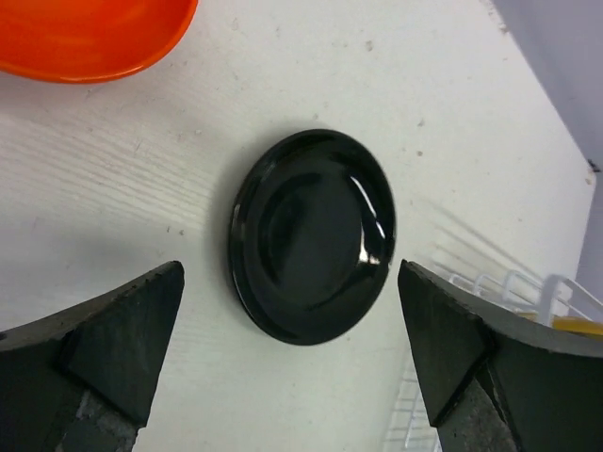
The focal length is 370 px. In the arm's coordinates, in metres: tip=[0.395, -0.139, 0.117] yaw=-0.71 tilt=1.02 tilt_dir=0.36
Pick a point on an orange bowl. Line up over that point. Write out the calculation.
Orange bowl: pixel (70, 41)
Going straight down, the gripper lands at: (197, 269)
Error right in the picture: about -0.070 m
Error up in the picture: about 0.101 m
Picture right, in the arm's axes = (cos(yaw), sin(yaw)) = (cos(-0.71), sin(-0.71)) = (0.758, -0.652)
Picture up, in the arm's axes = (-sin(yaw), cos(yaw)) = (0.652, 0.758)
Move = error right * picture right + error up * picture up = -0.070 * (0.758, -0.652) + 0.101 * (0.652, 0.758) = (0.013, 0.122) m
Target = tip + move = (0.395, -0.139) + (0.013, 0.122) = (0.408, -0.017) m
Length of the move = sqrt(0.013^2 + 0.122^2) = 0.123 m
Lined up already (within 0.02 m)? 0.123 >= 0.02, so no
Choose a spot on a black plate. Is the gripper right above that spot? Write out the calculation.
Black plate: pixel (313, 225)
Going straight down, the gripper lands at: (197, 269)
Error right in the picture: about 0.081 m
Error up in the picture: about 0.027 m
Picture right, in the arm's axes = (cos(yaw), sin(yaw)) = (cos(-0.71), sin(-0.71)) = (0.758, -0.652)
Picture up, in the arm's axes = (-sin(yaw), cos(yaw)) = (0.652, 0.758)
Move = error right * picture right + error up * picture up = 0.081 * (0.758, -0.652) + 0.027 * (0.652, 0.758) = (0.079, -0.032) m
Target = tip + move = (0.395, -0.139) + (0.079, -0.032) = (0.474, -0.171) m
Length of the move = sqrt(0.079^2 + (-0.032)^2) = 0.085 m
Lined up (within 0.02 m)? 0.085 >= 0.02, so no
